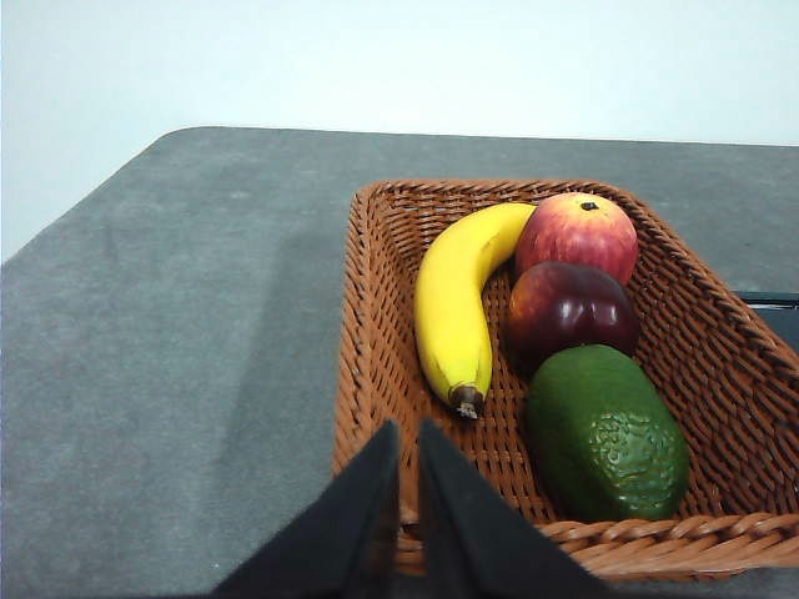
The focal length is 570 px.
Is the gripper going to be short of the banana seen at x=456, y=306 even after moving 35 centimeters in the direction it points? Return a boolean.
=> false
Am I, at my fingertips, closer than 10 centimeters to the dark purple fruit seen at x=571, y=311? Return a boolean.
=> false
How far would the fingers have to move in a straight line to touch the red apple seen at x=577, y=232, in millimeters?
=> It's 225 millimeters.
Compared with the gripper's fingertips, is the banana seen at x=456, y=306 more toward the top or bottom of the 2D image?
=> The banana seen at x=456, y=306 is nearer the top of the 2D image than the gripper's fingertips.
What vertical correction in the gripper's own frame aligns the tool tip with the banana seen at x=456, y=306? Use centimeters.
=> The TCP, moving up or down in the tool frame to center on the banana seen at x=456, y=306, needs to go 3.3 centimeters down.
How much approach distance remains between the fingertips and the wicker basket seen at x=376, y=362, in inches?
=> Approximately 4.6 inches.
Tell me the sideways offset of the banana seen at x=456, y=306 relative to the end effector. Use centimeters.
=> Best guess: 2.3 centimeters to the right.
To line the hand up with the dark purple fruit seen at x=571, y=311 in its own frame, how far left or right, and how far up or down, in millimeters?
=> Go 76 millimeters to the right and 29 millimeters down.
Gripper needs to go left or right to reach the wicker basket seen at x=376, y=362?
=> I'd say left.
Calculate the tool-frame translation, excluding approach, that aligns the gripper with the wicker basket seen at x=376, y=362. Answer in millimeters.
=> To center the wicker basket seen at x=376, y=362 on the tool axis, the gripper moves 15 millimeters to the left and 41 millimeters down.
